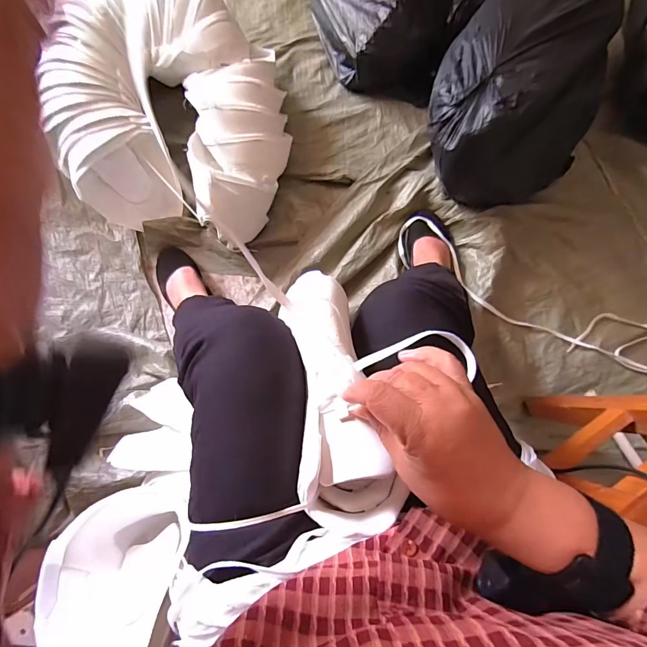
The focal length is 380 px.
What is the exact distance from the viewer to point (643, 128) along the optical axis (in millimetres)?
900

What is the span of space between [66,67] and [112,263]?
0.354 meters

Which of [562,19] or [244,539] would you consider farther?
[562,19]

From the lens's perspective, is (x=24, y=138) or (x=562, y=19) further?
(x=562, y=19)

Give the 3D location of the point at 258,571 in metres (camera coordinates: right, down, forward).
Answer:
(-0.054, 0.207, 0.296)

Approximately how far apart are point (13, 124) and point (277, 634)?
288 millimetres

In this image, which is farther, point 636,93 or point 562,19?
point 636,93

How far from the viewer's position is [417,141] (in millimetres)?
904

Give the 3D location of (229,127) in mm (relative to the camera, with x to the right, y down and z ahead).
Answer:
(-183, -367, 764)

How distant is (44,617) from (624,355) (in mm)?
1098

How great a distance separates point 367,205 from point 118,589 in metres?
0.785

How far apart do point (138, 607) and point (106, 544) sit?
0.108 metres

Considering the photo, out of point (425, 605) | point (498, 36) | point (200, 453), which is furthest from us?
point (498, 36)

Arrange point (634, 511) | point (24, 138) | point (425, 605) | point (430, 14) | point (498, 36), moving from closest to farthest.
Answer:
point (24, 138), point (425, 605), point (634, 511), point (498, 36), point (430, 14)

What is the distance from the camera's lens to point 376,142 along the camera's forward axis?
3.030 ft

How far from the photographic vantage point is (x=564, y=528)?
238 millimetres

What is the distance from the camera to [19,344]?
156 millimetres

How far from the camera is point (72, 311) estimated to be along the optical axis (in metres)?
0.810

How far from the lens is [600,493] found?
43.3 centimetres

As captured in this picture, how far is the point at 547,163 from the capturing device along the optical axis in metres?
0.841

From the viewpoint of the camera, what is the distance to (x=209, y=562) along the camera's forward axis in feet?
1.030

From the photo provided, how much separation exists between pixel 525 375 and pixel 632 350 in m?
0.269

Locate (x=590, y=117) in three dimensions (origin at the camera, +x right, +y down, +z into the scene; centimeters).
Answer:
(53.0, -40.4, 84.7)
